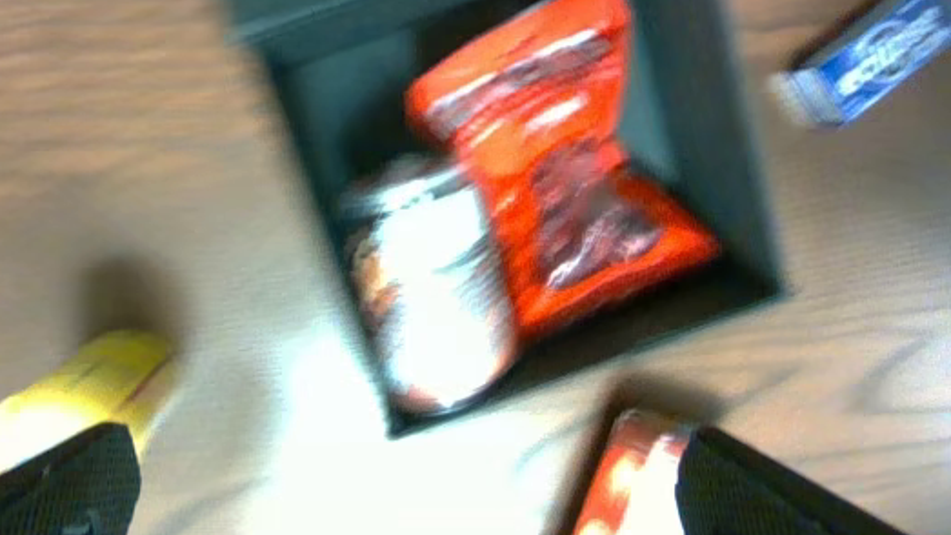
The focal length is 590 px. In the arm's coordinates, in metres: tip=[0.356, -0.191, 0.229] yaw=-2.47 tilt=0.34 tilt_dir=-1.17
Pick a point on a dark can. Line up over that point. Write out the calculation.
Dark can: at (420, 248)
Where the gripper would land: (364, 272)
Error right in the picture: about 0.024 m
Error up in the picture: about 0.012 m
Picture right, in the arm's axes = (cos(yaw), sin(yaw)) = (cos(-2.47), sin(-2.47)) = (-0.783, -0.622)
Picture up, in the arm's axes = (-sin(yaw), cos(yaw)) = (0.622, -0.783)
Move = error right * picture right + error up * picture up = 0.024 * (-0.783, -0.622) + 0.012 * (0.622, -0.783) = (-0.011, -0.024) m
New position = tip + move = (0.356, -0.191) + (-0.011, -0.024) = (0.345, -0.215) m
Distance to move = sqrt((-0.011)^2 + (-0.024)^2) = 0.026 m
Lined up before the move (within 0.02 m)? 0.026 >= 0.02, so no
